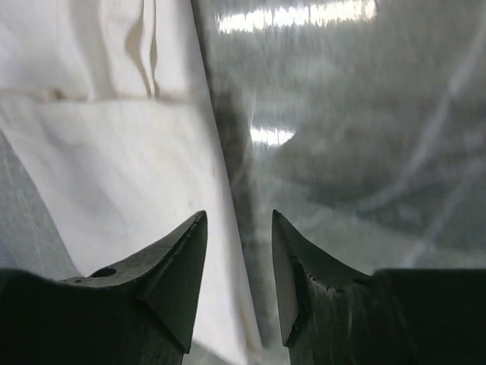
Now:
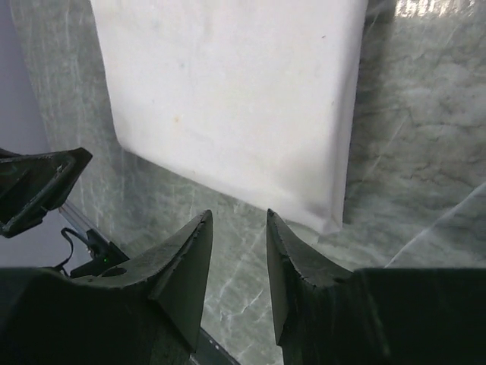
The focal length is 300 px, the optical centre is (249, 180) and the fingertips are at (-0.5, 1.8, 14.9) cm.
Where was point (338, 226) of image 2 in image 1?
[258, 354]
